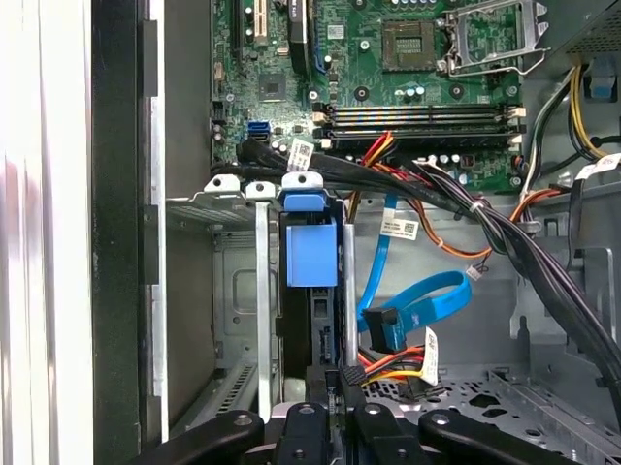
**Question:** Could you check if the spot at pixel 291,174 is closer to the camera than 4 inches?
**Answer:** No

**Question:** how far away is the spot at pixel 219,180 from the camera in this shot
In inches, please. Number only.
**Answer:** 6.5

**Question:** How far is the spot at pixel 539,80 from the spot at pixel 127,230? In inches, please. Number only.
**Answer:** 13.0

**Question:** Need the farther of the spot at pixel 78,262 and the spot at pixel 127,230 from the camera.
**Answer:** spot at pixel 78,262

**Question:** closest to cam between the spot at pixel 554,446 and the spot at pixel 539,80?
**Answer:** spot at pixel 554,446

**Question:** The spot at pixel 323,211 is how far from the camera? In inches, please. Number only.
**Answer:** 6.5

